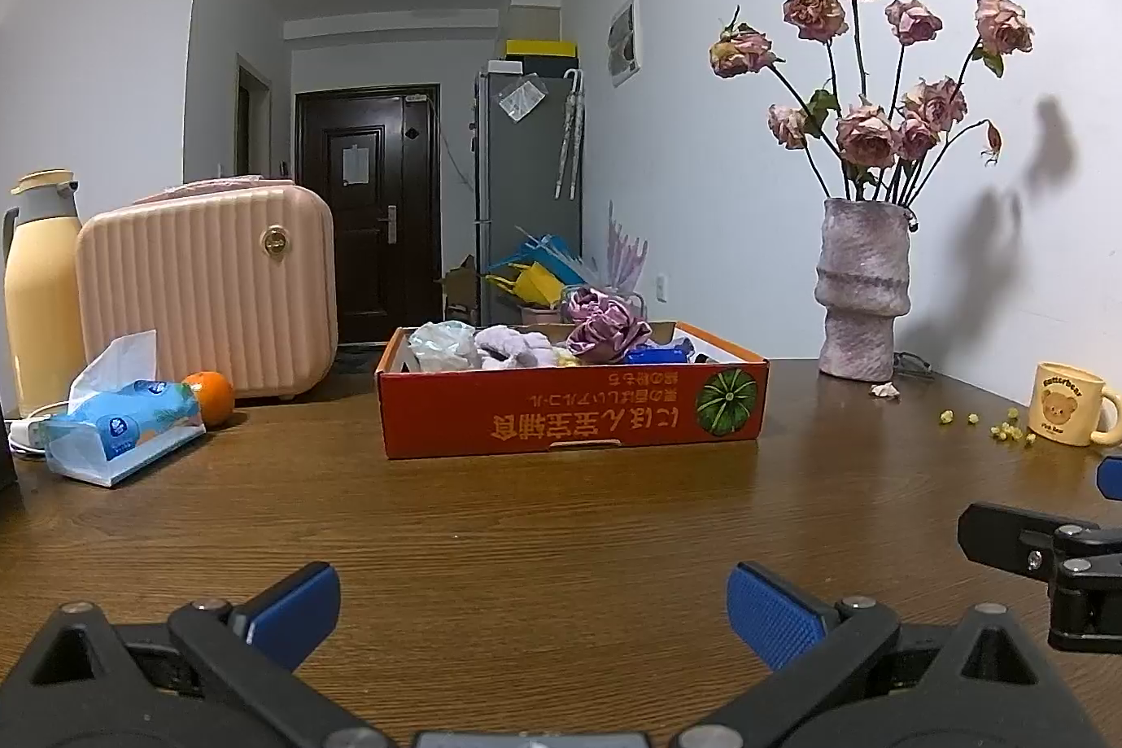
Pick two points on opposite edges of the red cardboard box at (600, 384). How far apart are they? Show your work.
Actual size ≈ 32.8 cm
Endpoints: (378, 395), (768, 377)
Size in pixels = √((768 − 378)² + (395 − 377)²) = 390 px
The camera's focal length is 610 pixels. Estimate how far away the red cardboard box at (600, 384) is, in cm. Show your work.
Depth = focal length × actual size ÷ size in pixels = 610 × 32.8 ÷ 390 = 51.3 cm
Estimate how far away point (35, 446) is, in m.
0.451
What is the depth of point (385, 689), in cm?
23.3
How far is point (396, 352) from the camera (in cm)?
57.6
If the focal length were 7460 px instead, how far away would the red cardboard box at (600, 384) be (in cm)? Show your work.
Depth = focal length × actual size ÷ size in pixels = 7460 × 32.8 ÷ 390 = 627.4 cm
